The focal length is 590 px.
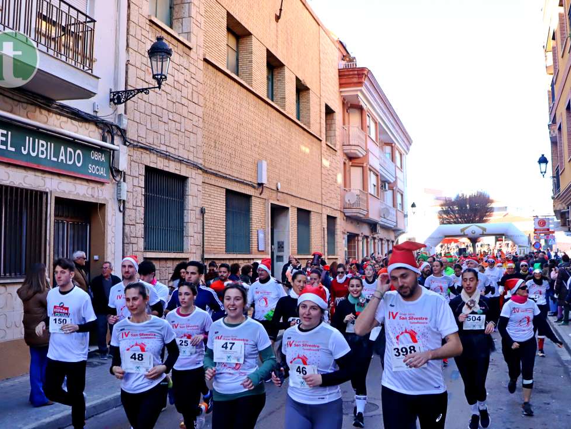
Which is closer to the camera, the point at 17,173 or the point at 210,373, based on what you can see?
the point at 210,373

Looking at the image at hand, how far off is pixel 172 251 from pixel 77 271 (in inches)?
149

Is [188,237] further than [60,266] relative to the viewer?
Yes

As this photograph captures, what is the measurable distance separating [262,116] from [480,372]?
45.5ft

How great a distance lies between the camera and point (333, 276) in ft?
49.7

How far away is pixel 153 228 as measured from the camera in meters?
13.4

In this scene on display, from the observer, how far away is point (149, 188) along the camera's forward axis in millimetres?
13305

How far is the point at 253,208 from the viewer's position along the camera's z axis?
18728mm

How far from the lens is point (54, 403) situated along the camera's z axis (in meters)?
7.92

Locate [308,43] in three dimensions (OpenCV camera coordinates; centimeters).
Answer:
(98, -710, 2456)

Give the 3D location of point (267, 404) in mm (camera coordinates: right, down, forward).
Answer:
(-250, 2624, 8168)

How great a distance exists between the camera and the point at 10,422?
22.9 ft

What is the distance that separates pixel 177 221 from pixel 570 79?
13.3 meters

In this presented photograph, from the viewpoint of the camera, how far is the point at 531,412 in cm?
748

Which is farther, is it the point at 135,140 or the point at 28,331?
the point at 135,140

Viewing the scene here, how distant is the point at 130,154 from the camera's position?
1235cm

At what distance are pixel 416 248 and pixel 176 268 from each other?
22.9 feet

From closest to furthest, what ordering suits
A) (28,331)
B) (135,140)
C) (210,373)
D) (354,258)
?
(210,373)
(28,331)
(135,140)
(354,258)

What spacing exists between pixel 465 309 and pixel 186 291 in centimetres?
345

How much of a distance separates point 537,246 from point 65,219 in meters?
37.8

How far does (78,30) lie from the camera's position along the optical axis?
34.9 feet

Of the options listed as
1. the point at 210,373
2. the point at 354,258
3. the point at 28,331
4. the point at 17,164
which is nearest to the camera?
the point at 210,373

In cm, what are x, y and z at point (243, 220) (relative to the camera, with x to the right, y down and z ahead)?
(-128, 17, 1827)
